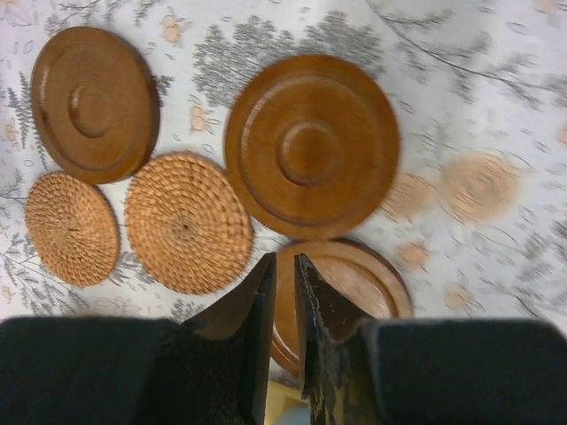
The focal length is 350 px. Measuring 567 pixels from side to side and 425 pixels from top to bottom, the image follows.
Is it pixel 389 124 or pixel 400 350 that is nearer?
pixel 400 350

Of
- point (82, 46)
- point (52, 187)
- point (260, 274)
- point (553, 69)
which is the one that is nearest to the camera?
point (260, 274)

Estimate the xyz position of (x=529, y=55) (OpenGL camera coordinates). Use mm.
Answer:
(122, 81, -173)

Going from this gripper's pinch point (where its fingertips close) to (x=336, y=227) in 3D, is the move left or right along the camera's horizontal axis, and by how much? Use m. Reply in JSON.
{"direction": "right", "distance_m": 0.031}

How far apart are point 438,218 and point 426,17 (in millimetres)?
110

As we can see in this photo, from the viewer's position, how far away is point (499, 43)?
0.175 metres

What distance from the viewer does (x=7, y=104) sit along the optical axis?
0.283 metres

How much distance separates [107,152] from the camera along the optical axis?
25.3 cm

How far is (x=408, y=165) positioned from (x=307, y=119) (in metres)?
0.065

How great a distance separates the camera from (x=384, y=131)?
0.193m

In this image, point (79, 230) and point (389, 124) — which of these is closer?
point (389, 124)

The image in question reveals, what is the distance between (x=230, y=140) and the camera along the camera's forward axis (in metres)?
0.220

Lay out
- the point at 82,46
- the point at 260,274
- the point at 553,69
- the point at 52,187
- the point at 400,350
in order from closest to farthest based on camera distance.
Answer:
the point at 400,350 < the point at 260,274 < the point at 553,69 < the point at 82,46 < the point at 52,187

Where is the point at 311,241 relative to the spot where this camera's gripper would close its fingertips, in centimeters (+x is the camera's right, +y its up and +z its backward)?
(1.6, 0.3, -7.2)

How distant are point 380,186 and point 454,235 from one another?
54mm

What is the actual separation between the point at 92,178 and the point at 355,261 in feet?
0.670

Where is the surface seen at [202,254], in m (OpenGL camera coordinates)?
(-0.061, -0.028, -0.253)

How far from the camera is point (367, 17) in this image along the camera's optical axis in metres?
0.190

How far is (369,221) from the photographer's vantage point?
0.217 metres

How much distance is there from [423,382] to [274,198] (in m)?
0.194

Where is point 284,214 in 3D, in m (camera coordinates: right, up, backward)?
(-0.001, 0.001, -0.222)

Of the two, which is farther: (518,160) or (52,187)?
(52,187)

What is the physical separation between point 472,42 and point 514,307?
151 millimetres

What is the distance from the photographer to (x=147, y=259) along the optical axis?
0.888 feet

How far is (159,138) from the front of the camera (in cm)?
24.8

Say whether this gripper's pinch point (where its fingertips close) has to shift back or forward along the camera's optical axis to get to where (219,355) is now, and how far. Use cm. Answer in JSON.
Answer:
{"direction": "back", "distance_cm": 10.5}

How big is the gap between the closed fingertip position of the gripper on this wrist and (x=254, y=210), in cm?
8.3
